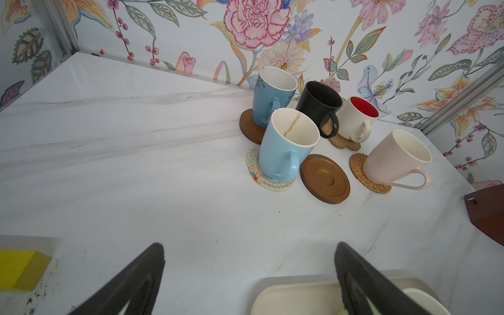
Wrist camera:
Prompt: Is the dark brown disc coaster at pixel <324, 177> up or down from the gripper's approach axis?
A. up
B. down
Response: B

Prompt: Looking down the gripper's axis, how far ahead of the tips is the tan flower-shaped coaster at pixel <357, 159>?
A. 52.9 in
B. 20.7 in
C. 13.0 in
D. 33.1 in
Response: C

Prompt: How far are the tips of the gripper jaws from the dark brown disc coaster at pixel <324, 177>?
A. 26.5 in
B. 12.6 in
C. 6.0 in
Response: B

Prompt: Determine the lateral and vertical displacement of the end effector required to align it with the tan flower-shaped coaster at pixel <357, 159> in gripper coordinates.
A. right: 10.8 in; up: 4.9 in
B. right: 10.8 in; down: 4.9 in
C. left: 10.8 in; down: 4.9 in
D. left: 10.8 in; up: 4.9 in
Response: B

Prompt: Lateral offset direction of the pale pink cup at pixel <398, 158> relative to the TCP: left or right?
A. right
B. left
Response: A

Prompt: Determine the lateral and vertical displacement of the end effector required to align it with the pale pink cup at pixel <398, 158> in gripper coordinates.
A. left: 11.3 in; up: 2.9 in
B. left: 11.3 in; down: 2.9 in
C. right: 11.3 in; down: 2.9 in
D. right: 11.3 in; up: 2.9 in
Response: C

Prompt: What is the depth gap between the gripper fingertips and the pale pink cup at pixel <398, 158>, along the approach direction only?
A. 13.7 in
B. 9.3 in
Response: B

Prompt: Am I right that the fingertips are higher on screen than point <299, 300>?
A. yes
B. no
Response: A

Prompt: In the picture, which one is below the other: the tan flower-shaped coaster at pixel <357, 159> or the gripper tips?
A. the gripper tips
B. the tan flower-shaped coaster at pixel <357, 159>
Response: A

